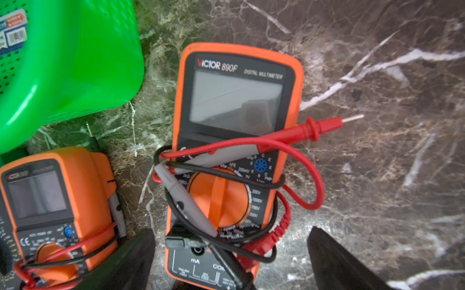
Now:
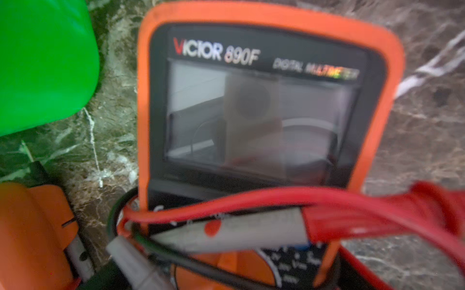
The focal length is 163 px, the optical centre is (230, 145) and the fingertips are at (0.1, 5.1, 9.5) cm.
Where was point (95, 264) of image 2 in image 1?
[125, 216]
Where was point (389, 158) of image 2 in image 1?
[328, 134]
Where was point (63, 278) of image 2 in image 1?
[107, 217]
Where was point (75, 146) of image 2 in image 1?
[120, 127]
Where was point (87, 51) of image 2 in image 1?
[137, 64]
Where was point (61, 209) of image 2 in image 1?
[107, 170]
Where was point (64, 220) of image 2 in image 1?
[108, 178]
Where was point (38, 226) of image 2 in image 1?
[96, 177]
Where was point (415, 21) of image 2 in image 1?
[337, 50]
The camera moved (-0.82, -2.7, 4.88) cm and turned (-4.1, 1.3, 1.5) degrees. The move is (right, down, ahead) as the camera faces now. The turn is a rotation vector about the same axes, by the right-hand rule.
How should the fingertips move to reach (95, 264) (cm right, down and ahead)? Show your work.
Match in image 1: (125, 216)
Lens distortion: small
Corrected for the turn = (125, 216) rotated by (4.1, -1.3, -1.5) degrees = (125, 206)
Shift in y = 206 - 264 = -58 px
Pixels from centre = 206 - 145 = 61 px
Depth = (focal length * move down - pixels from centre * move ahead) / shift = (163 * (-2.7) - 61 * 4.88) / (-58) = (-440.1 - 297.68) / (-58) = -737.78 / (-58) = 12.7 cm
Right of the camera: about -10.5 cm
Down from the camera: about 8.7 cm
Offset = (right, down, depth) - fingertips = (-10.5, 8.7, 12.7) - (0.1, 5.1, 9.5) = (-10.6, 3.6, 3.2) cm
If I closed now, would that point be between the fingertips? no
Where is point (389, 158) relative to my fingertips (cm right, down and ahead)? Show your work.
Match in image 1: (328, 134)
Lens distortion: small
Corrected for the turn = (328, 134) rotated by (4.1, -1.3, -1.5) degrees = (323, 120)
Shift in x = 323 - 389 = -66 px
Pixels from centre = 323 - 230 = 93 px
Depth = (focal length * move right - pixels from centre * move ahead) / shift = (163 * (-0.82) - 93 * 4.88) / (-66) = (-133.66 - 453.84) / (-66) = -587.5 / (-66) = 8.9 cm
Right of the camera = (x - centre x) * depth / focal length = (389 - 230) * 8.9 / 163 = 8.7 cm
Down from the camera = (y - centre y) * depth / focal length = (158 - 145) * 8.9 / 163 = 0.7 cm
Offset = (right, down, depth) - fingertips = (8.7, 0.7, 8.9) - (0.1, 5.1, 9.5) = (8.6, -4.4, -0.6) cm
If I closed now, would that point be between the fingertips? no
